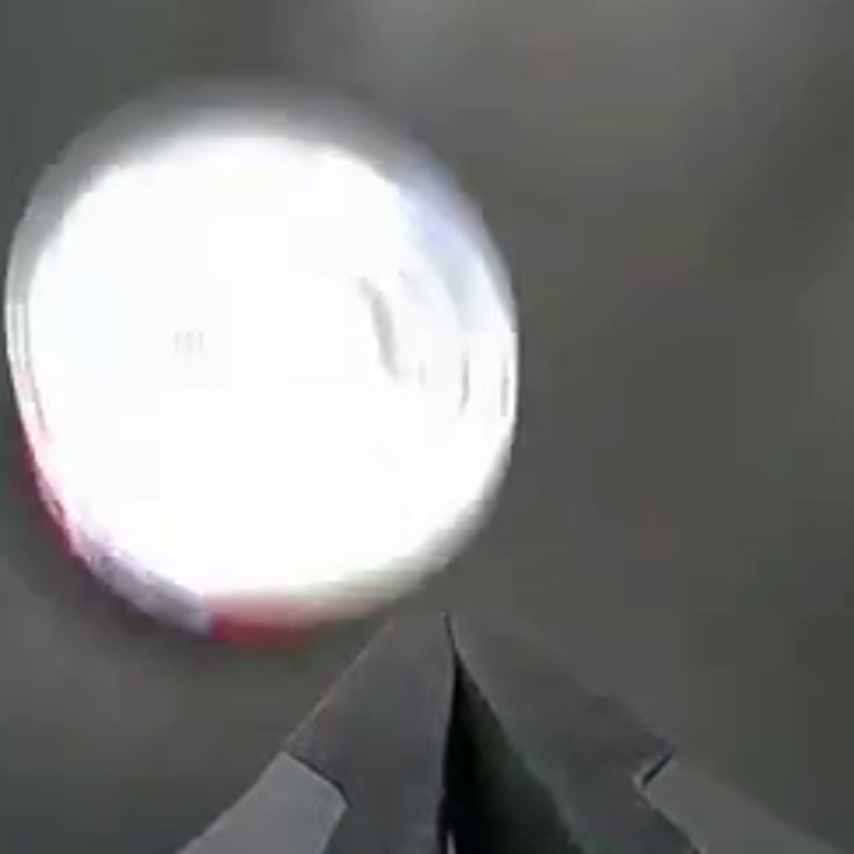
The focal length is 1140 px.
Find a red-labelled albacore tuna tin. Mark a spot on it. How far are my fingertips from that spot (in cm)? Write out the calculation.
Where the fingertips would meet: at (455, 666), depth ~ 11.0 cm
Red-labelled albacore tuna tin: at (260, 302), depth ~ 21.7 cm
Forward = object depth - fingertip depth = 21.7 - 11.0 = 10.7 cm
Right of the fingertips ~ -2.7 cm
Down from the fingertips ~ -5.1 cm
Straight-line distance = sqrt(forward**2 + right**2 + down**2) = sqrt(10.7**2 + (-2.7)**2 + (-5.1)**2) = 12.2 cm
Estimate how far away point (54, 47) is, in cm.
22.1
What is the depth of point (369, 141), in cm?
23.4
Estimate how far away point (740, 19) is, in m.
0.268
